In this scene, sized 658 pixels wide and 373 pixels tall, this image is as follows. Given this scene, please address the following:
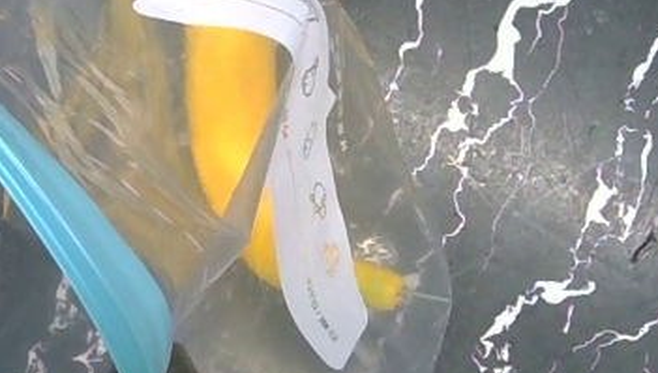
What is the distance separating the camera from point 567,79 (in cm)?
35.6

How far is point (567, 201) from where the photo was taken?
1.164 ft

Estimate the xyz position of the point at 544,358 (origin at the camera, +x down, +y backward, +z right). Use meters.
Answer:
(0.072, -0.353, 0.086)

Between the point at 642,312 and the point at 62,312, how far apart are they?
24.6cm

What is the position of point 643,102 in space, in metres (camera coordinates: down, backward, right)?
(-0.032, -0.355, 0.121)

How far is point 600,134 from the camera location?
355 mm

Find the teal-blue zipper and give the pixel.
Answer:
[98,285]

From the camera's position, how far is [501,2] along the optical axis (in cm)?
35.8

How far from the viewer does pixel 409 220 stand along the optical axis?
355mm

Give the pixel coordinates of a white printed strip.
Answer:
(295,154)

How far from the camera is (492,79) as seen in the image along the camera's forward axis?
1.172ft

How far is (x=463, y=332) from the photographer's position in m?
0.355

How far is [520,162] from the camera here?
1.167 feet
